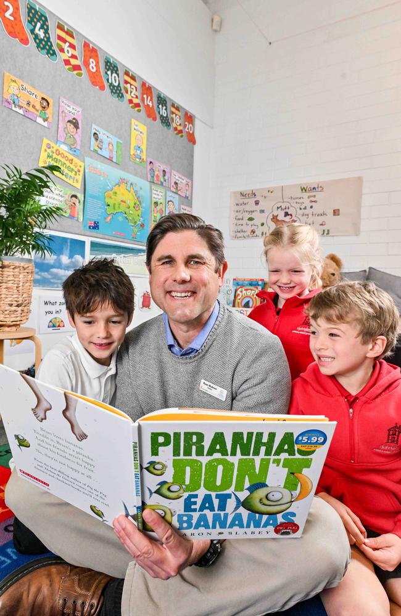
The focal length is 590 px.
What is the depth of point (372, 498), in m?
1.343
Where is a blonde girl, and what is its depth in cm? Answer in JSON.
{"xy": [291, 289], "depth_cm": 180.9}
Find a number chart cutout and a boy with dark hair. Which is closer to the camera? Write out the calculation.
Number chart cutout: at (68, 49), depth ≈ 262.9 cm
Boy with dark hair: at (92, 332), depth ≈ 151.8 cm
Compare the depths: 151.8 < 262.9
Closer to the camera: boy with dark hair
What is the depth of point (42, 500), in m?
1.304
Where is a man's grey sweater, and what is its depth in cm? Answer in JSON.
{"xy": [213, 363], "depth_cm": 139.6}
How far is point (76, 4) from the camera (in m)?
2.667
